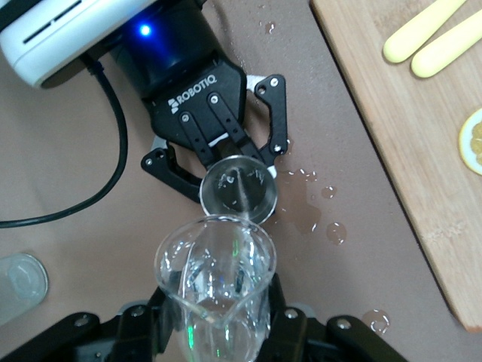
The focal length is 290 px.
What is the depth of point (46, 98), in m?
0.333
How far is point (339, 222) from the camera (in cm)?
28.0
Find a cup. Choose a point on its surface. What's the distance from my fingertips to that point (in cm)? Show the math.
Where the fingertips would meet: at (223, 288), depth ≈ 16.4 cm
Cup: at (24, 280), depth ≈ 33.6 cm
Forward = object depth − fingertip depth = 33.6 − 16.4 = 17.2 cm
Right of the fingertips ≈ -24.3 cm
Down from the fingertips ≈ 5.5 cm
Total distance = √(forward² + right² + down²) = √(17.2² + (-24.3)² + 5.5²) = 30.3 cm
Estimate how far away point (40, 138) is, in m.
0.341
